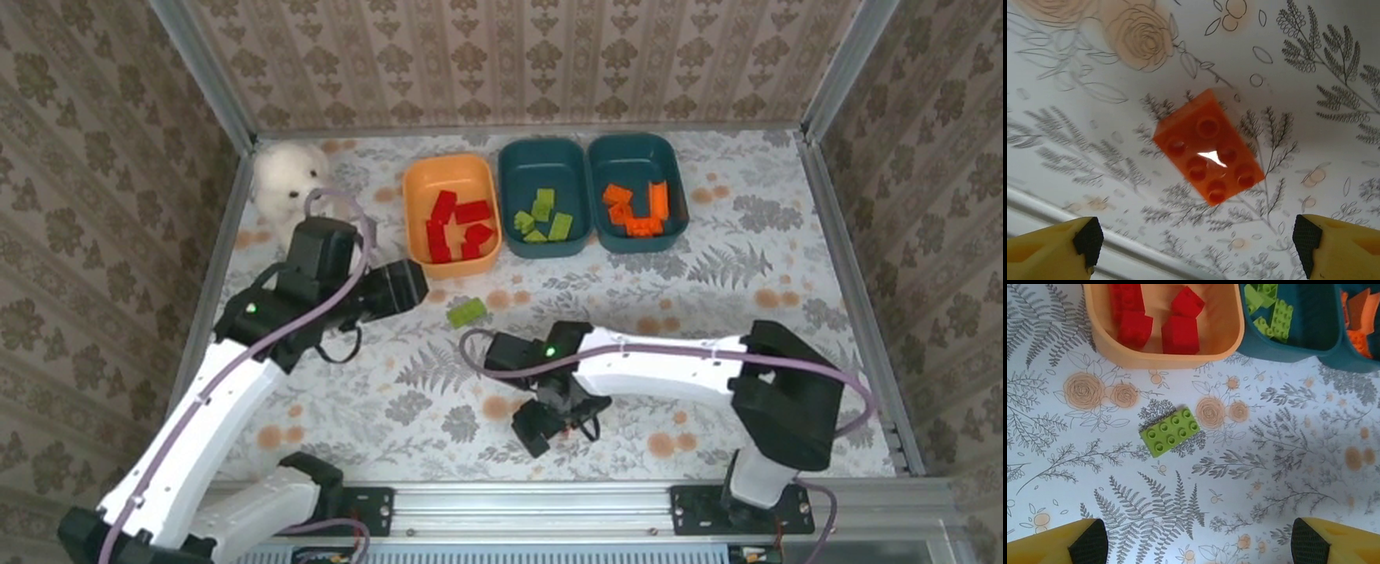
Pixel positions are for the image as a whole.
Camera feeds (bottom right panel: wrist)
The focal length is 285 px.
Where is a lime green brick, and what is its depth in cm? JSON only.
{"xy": [1170, 430], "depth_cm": 31.5}
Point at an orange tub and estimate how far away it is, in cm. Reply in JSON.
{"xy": [1169, 357], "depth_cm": 26.5}
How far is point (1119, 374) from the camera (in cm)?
31.0
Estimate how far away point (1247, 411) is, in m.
0.375
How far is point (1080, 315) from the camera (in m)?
0.303
